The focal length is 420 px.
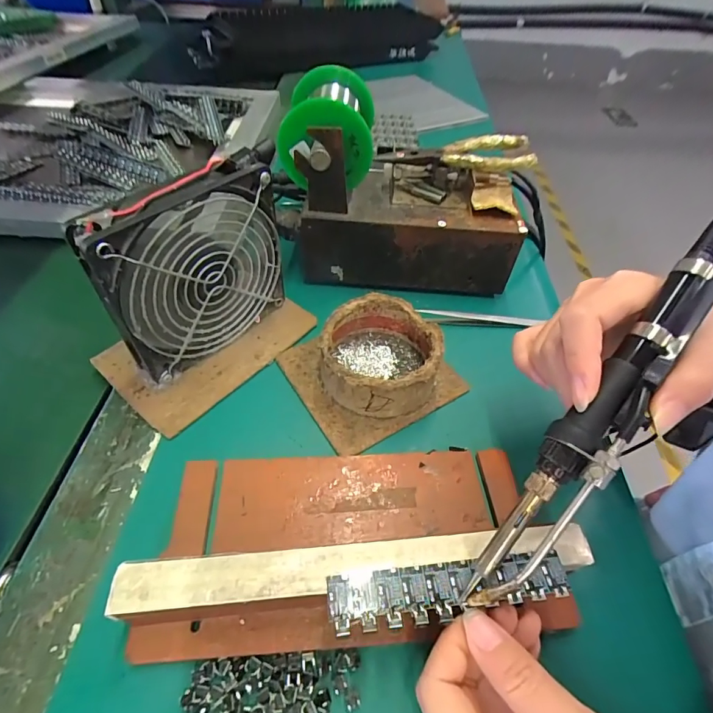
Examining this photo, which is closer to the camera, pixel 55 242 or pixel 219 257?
pixel 219 257

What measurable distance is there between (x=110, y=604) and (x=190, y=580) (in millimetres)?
33

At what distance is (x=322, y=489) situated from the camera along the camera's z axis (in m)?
0.249

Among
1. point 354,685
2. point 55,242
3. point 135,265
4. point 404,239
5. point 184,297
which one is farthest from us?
point 55,242

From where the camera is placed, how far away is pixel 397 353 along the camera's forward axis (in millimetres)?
327

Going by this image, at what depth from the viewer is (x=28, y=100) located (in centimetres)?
61.8

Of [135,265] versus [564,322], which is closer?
[564,322]

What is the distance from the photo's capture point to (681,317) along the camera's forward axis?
0.187 m

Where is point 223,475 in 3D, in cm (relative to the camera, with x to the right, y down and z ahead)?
(-8.0, 7.2, 25.3)

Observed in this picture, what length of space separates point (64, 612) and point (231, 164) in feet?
0.852

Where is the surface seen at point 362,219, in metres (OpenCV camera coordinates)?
(0.005, -0.107, 0.327)

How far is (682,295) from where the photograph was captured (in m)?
0.189

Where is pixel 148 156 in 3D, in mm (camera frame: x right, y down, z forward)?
(-255, -246, 514)

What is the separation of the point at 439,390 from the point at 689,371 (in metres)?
0.152

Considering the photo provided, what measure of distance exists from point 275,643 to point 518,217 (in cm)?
32.9

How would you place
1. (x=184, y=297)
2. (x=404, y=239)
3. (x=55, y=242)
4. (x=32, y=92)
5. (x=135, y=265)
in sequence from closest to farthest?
(x=135, y=265) < (x=184, y=297) < (x=404, y=239) < (x=55, y=242) < (x=32, y=92)

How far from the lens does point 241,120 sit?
605 mm

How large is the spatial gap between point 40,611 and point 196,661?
0.087 meters

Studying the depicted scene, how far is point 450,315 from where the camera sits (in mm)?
350

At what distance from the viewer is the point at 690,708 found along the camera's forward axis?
20.0 centimetres

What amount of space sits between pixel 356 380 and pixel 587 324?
129 millimetres

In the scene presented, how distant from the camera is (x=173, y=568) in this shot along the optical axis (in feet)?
0.618

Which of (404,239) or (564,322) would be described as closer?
(564,322)
